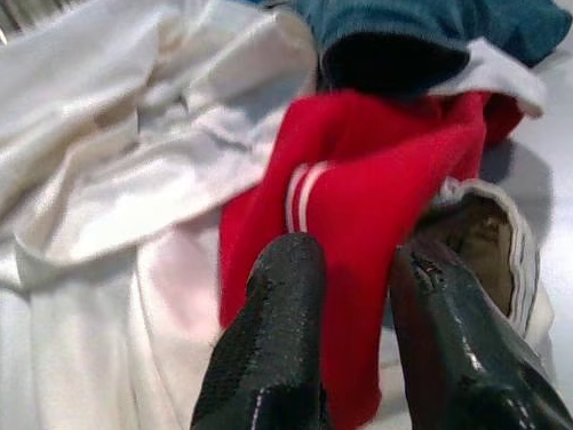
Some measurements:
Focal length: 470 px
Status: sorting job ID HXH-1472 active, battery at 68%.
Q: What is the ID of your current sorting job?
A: HXH-1472
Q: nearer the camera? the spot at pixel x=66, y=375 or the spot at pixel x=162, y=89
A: spot at pixel x=66, y=375
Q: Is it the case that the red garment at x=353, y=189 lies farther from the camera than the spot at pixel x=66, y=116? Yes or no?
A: No
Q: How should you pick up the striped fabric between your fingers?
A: Pinch a fold of it gently and lift slowly so that it doesn't drag the other clothes along.
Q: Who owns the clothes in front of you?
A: I can't tell from the photo who owns them.
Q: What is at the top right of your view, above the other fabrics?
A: A blue garment
